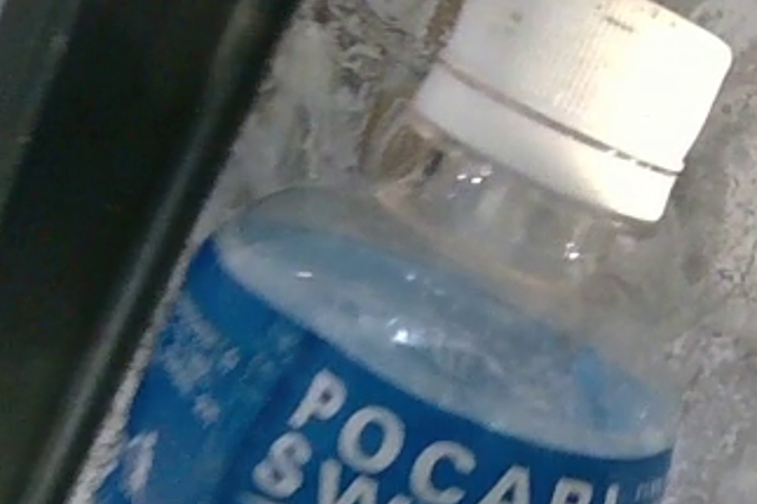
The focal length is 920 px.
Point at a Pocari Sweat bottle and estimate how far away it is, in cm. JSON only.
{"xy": [408, 488], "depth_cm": 8.6}
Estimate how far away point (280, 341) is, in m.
0.091
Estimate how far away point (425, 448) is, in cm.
8.6
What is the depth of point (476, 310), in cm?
9.9
